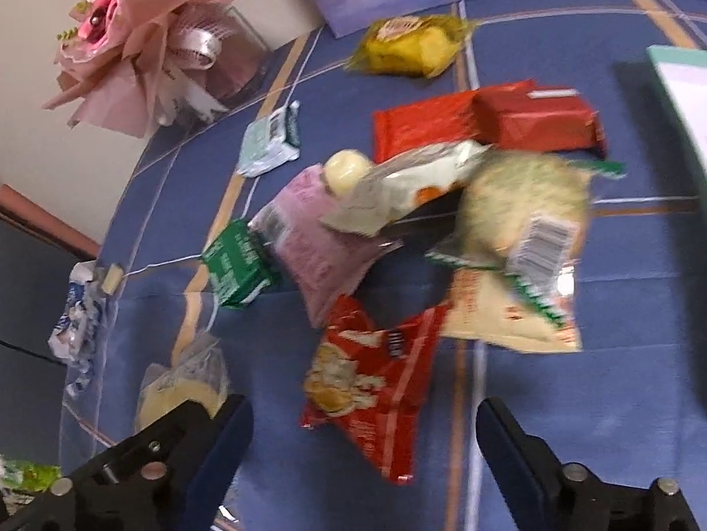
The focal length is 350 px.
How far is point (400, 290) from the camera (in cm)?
19.3
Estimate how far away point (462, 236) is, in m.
0.13
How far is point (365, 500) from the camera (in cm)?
16.0
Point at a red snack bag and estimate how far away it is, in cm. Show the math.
Location: (365, 381)
Edges: (309, 370), (425, 394)
Size in the image = sqrt((425 - 309)^2 + (394 - 370)^2) = 118 px
Physical size: about 4.9 cm
Distance = focal length * physical size / size in the image = 350 * 4.9 / 118 = 14.5 cm
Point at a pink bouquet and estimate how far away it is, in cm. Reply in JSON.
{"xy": [154, 41], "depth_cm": 23.4}
